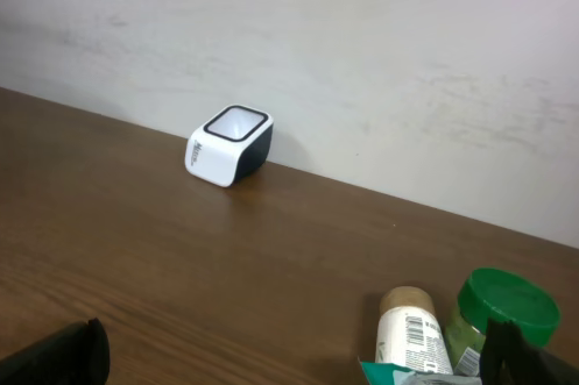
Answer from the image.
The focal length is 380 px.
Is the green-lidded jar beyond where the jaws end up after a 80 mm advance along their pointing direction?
yes
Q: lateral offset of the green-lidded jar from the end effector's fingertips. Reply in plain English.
Measured sideways from the fingers, the position of the green-lidded jar is 157 mm to the right.
